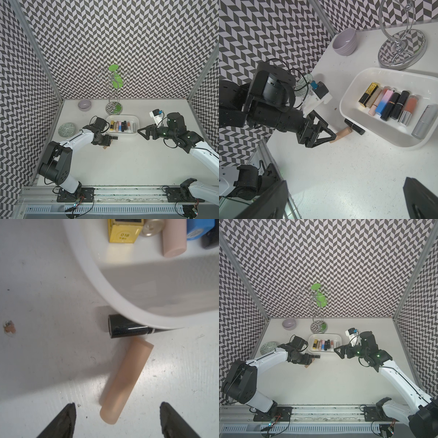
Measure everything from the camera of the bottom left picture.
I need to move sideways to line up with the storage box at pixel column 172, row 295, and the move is 6.4 centimeters to the right.
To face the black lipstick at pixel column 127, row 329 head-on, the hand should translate 1.3 centimeters to the right and 4.5 centimeters up.
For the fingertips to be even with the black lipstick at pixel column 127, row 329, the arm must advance 3.6 centimeters.
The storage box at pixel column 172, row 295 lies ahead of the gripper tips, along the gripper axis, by 7.3 centimeters.
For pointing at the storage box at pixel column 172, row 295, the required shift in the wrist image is up.
